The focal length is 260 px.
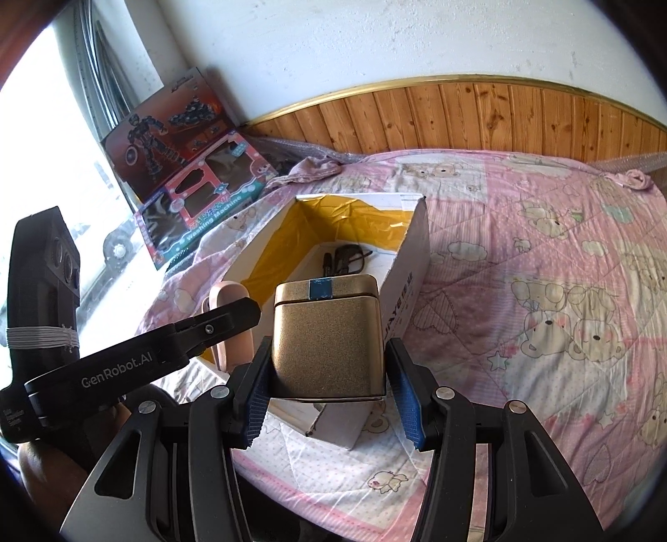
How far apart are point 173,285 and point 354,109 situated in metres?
0.679

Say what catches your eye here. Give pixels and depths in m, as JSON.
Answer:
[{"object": "pink blanket", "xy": [542, 292], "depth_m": 0.276}, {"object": "gold tin", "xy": [327, 338], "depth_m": 0.100}]

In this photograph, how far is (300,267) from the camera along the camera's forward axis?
0.473 m

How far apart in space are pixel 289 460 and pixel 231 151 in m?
0.877

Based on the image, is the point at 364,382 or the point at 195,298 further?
the point at 195,298

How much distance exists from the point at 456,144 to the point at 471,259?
0.424 metres

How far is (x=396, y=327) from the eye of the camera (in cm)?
27.7

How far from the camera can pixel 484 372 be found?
24.6 cm

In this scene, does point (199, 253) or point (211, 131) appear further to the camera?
point (211, 131)

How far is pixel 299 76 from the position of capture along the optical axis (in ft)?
1.985

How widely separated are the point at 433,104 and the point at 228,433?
29.30 inches

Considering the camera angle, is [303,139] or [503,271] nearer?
[503,271]

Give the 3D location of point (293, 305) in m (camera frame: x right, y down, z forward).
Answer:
(-0.016, 0.013, 0.110)

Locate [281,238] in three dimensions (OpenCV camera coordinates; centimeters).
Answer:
(-8.2, -6.4, 42.4)

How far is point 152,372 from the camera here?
0.078 meters

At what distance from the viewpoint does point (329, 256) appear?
464mm

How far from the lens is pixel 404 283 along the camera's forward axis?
0.276m

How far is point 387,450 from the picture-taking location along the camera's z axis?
0.747ft
